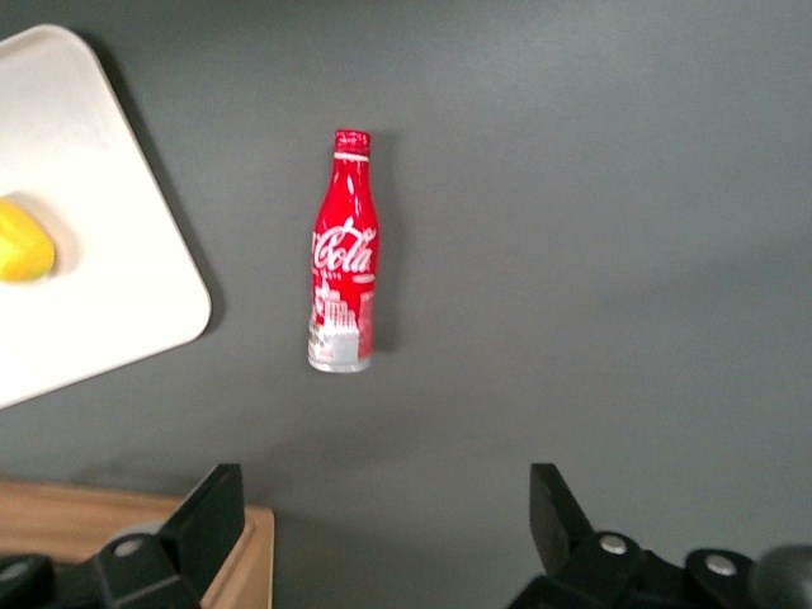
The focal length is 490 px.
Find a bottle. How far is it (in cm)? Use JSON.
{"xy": [345, 231], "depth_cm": 36.4}
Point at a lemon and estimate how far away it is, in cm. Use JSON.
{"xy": [27, 246], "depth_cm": 38.9}
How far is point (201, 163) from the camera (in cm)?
40.3
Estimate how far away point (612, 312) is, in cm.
42.3
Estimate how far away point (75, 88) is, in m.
0.391
